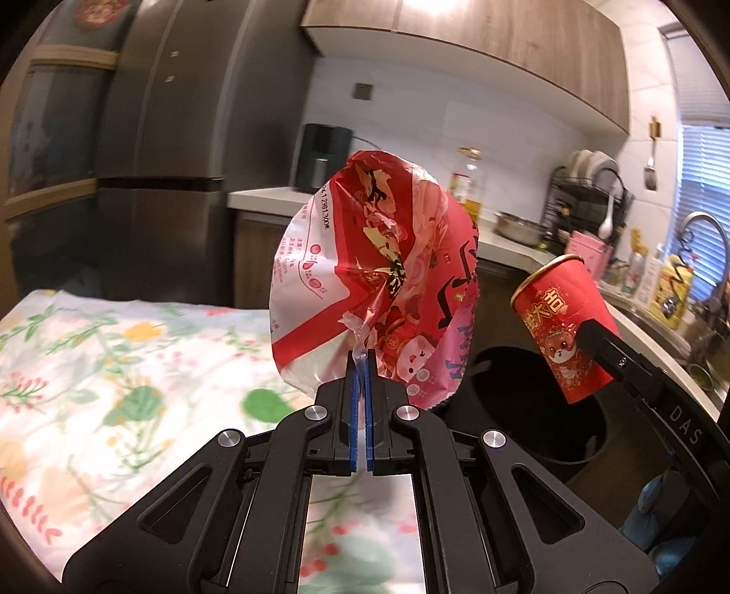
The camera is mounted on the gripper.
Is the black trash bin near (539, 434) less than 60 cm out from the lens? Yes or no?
Yes
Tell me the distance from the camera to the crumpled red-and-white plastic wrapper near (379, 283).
It's 13.1 cm away.
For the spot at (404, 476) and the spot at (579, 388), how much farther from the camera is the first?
11.7 cm farther.
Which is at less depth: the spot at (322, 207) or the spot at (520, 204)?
It's the spot at (322, 207).
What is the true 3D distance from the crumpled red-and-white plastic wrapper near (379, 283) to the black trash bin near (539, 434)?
Close to 41.5 cm.
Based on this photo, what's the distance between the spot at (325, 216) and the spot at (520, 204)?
They're about 142.7 cm apart.
